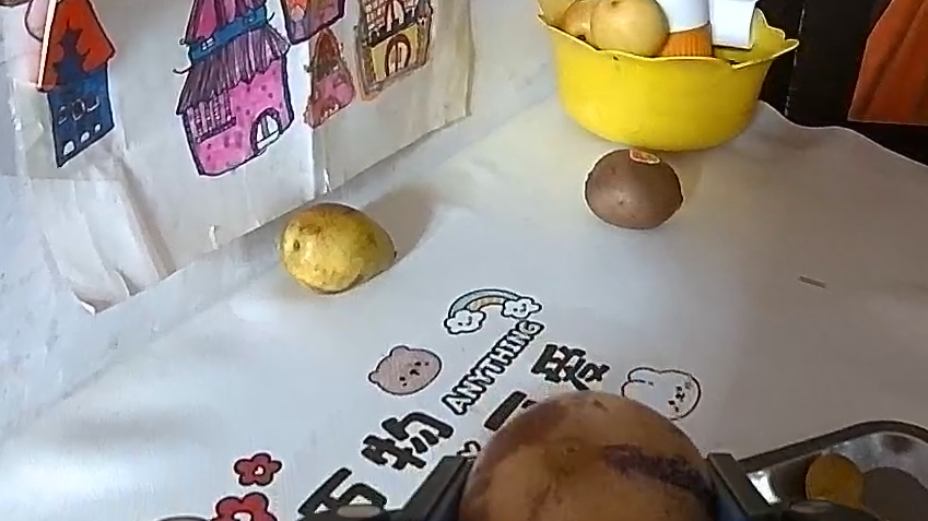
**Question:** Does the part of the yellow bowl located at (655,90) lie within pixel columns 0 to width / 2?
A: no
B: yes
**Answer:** A

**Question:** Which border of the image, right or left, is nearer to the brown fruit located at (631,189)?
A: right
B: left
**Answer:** A

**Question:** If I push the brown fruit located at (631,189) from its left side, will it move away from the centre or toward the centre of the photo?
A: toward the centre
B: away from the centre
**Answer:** B

